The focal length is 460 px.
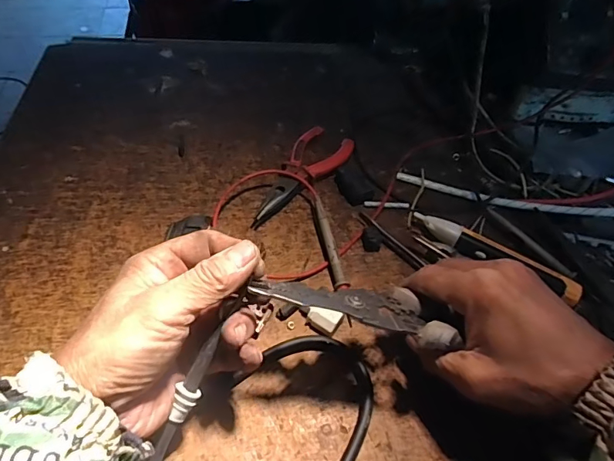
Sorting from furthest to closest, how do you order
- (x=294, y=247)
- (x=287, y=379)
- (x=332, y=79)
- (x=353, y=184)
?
(x=332, y=79) > (x=353, y=184) > (x=294, y=247) > (x=287, y=379)

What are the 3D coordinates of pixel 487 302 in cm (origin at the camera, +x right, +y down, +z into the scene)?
(10.5, 4.2, 26.5)

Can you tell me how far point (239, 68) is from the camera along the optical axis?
1.866ft

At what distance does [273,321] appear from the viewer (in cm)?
35.1

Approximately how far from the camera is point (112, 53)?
21.73 inches

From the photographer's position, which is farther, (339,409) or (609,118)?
(609,118)

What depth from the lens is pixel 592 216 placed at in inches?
16.88

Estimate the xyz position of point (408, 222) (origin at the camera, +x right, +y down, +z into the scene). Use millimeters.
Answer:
(95, -8, 427)

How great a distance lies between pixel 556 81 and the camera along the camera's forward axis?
49.5 centimetres

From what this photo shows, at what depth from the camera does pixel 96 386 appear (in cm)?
21.4

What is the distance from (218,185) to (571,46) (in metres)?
0.403

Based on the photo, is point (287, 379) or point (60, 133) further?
point (60, 133)

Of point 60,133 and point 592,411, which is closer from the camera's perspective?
point 592,411

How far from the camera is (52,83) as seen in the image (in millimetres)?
507

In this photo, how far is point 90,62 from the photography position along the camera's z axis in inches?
21.15

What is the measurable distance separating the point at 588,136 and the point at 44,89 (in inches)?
23.93

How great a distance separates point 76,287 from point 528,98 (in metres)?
0.507

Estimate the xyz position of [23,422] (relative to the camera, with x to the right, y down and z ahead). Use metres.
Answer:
(-0.121, 0.082, 0.196)

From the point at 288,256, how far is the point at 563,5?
40.3 centimetres

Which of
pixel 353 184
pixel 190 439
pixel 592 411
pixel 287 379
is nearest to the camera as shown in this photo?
pixel 592 411

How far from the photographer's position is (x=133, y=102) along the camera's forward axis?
50.2 cm

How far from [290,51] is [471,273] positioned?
18.14 inches

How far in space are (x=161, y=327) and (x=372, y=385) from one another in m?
0.165
